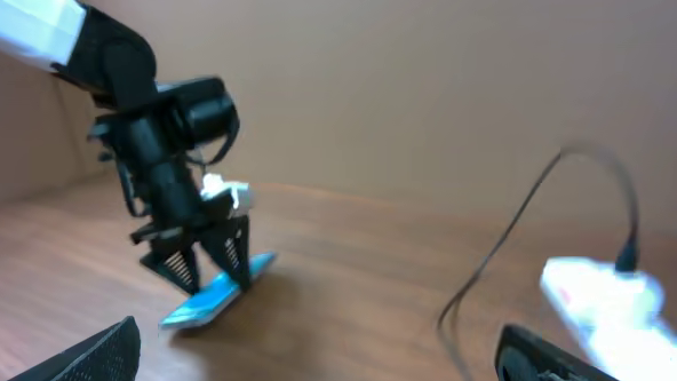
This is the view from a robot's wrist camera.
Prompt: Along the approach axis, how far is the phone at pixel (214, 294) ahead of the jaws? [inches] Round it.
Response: About 9in

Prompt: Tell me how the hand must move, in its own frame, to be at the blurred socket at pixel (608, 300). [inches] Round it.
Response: 9in right, 5in down, 7in forward

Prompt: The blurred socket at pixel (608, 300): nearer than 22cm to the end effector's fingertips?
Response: No

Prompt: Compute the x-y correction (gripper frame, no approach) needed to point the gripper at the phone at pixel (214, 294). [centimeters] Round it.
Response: 11cm left, 17cm down

